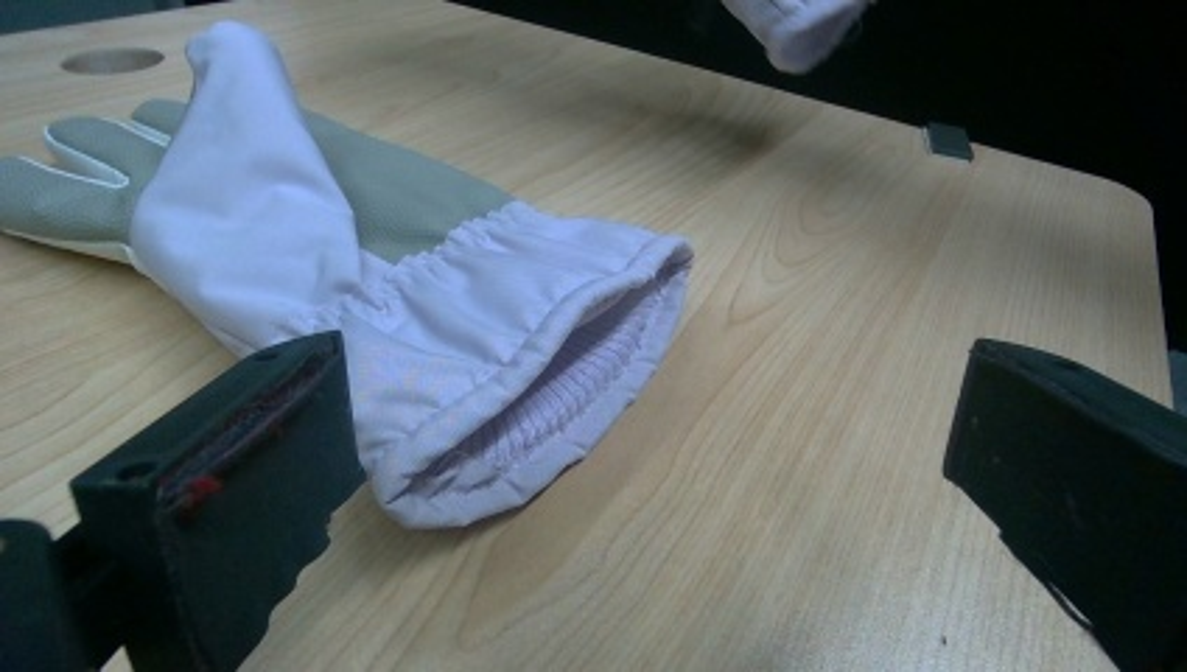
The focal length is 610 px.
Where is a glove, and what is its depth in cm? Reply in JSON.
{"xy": [508, 329], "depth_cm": 14.4}
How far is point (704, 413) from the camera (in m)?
0.173
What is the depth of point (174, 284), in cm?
15.9
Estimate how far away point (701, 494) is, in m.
0.151
